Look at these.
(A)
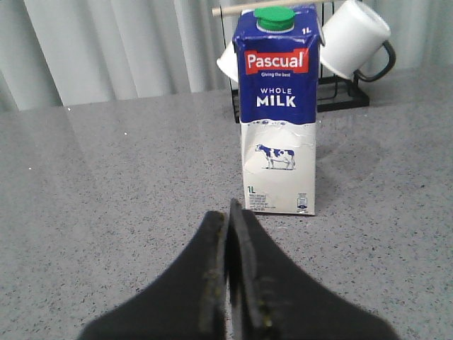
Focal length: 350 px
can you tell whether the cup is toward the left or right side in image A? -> right
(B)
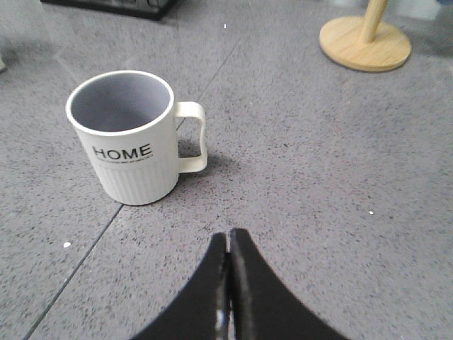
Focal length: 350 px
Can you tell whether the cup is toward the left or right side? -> left
